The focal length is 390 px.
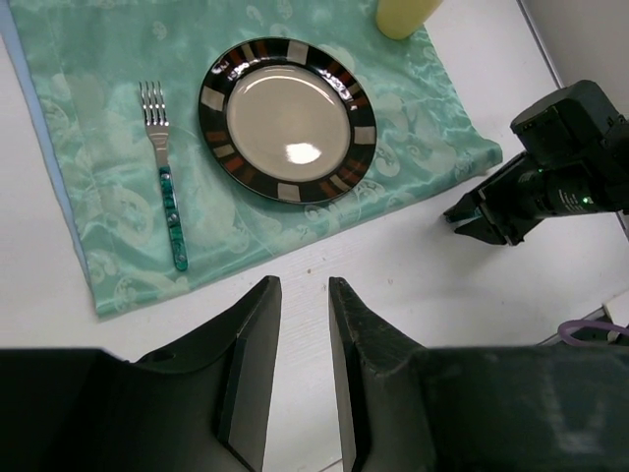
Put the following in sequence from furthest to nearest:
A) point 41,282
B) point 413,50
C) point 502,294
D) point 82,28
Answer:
point 413,50 > point 502,294 > point 82,28 > point 41,282

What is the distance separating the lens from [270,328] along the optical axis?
0.128 m

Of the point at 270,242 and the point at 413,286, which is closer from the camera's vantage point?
the point at 270,242

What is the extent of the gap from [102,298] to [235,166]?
0.633ft

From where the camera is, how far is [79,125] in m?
0.405

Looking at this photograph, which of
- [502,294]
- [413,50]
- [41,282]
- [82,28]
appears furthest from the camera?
[413,50]

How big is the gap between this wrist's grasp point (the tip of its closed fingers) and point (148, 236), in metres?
0.306

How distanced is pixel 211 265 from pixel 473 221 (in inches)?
13.02

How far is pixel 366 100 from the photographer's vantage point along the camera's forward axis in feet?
1.670

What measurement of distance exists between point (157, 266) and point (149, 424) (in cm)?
38.2

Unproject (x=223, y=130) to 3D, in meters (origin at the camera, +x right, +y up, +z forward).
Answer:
(-0.109, 0.129, 0.445)

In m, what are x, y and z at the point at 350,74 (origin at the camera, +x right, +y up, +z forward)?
(0.044, 0.222, 0.509)

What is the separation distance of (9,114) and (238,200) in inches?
9.62

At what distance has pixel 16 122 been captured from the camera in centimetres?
38.9

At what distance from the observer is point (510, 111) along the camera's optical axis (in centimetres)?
62.9

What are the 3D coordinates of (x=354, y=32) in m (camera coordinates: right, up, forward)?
(0.053, 0.301, 0.551)

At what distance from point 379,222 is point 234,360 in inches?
17.32

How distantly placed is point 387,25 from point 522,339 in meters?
0.490

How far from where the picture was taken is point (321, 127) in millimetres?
494

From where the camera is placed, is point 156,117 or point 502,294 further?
point 502,294

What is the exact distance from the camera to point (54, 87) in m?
0.406

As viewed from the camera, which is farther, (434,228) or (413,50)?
(413,50)

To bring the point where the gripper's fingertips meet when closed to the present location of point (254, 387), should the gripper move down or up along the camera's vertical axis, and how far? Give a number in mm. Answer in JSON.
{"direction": "down", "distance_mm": 20}

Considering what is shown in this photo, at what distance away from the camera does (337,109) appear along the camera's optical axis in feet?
1.661

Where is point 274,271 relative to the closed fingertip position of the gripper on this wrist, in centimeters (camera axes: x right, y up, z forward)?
(-4.3, -1.9, 29.4)

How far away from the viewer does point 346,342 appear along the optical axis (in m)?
0.084

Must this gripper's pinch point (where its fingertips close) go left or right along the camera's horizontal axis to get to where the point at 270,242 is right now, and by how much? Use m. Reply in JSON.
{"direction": "left", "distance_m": 0.047}
